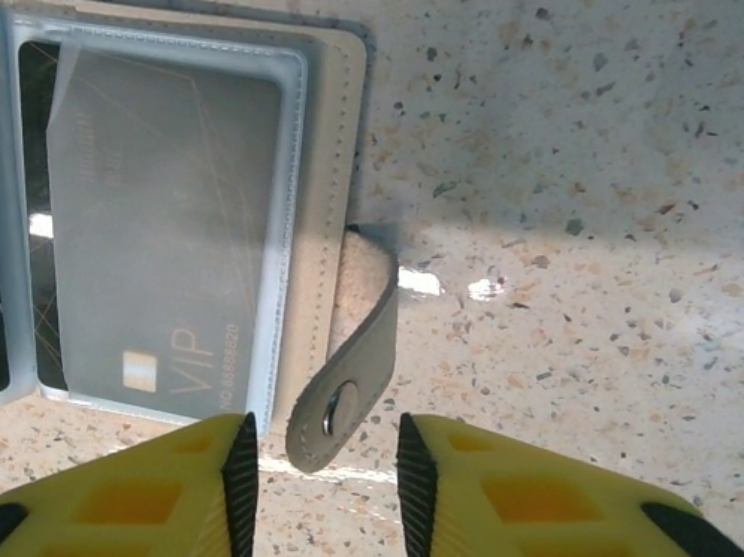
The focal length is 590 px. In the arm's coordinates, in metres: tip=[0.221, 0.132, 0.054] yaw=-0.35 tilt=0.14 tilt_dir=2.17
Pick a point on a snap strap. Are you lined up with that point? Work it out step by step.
Snap strap: pixel (350, 362)
Where the gripper would land: (329, 430)
Offset right in the picture ≈ 0.002 m
Offset up in the picture ≈ 0.008 m
Picture right, in the arm's axes = (cos(yaw), sin(yaw)) = (cos(-0.35), sin(-0.35)) = (0.939, -0.343)
Picture up, in the arm's axes = (-sin(yaw), cos(yaw)) = (0.343, 0.939)
Move = offset right · picture right + offset up · picture up = 0.002 · (0.939, -0.343) + 0.008 · (0.343, 0.939) = (0.005, 0.007) m
New position = tip + move = (0.221, 0.132) + (0.005, 0.007) = (0.226, 0.139) m
Distance to move = √(0.005² + 0.007²) = 0.009 m
Lined up (within 0.02 m)? 0.009 < 0.02, so yes
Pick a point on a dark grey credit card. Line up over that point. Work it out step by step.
Dark grey credit card: pixel (160, 236)
Where the gripper would land: (329, 430)
Offset right in the picture ≈ -0.045 m
Offset up in the picture ≈ 0.015 m
Picture right, in the arm's axes = (cos(yaw), sin(yaw)) = (cos(-0.35), sin(-0.35)) = (0.939, -0.343)
Picture up, in the arm's axes = (-sin(yaw), cos(yaw)) = (0.343, 0.939)
Move = offset right · picture right + offset up · picture up = -0.045 · (0.939, -0.343) + 0.015 · (0.343, 0.939) = (-0.037, 0.030) m
New position = tip + move = (0.221, 0.132) + (-0.037, 0.030) = (0.184, 0.162) m
Distance to move = √((-0.037)² + 0.030²) = 0.048 m
Lined up before the move (within 0.02 m)? 0.048 ≥ 0.02, so no
